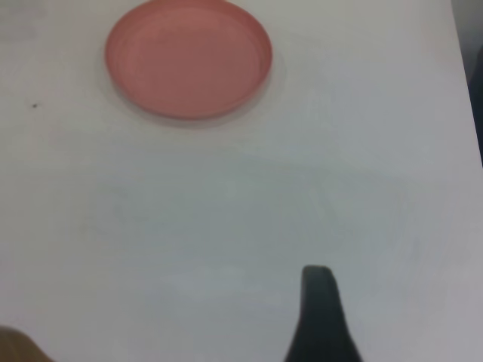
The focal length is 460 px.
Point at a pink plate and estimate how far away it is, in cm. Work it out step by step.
Location: (189, 59)
Edges: (106, 59), (271, 59)
Span in pixels = 271 - 106 = 165 px
True span ~ 20.2 cm
Depth = focal length * true span / span in pixels = 460 * 20.2 / 165 = 56.3 cm
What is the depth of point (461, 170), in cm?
52.1
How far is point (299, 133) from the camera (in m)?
0.53
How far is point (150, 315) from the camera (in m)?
0.42
